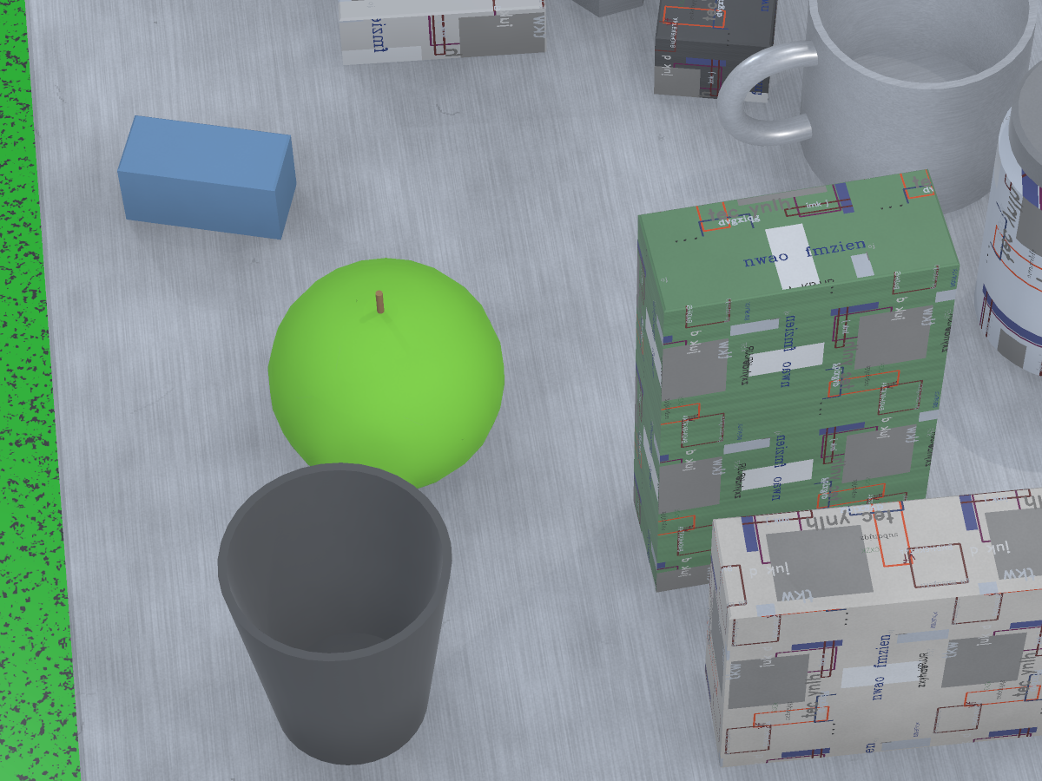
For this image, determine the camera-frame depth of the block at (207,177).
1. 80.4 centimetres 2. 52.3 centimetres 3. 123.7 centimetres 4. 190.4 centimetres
3.

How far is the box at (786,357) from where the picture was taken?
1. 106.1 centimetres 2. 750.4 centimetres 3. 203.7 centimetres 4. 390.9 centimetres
1.

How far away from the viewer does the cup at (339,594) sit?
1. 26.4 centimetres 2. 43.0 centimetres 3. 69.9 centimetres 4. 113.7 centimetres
4.

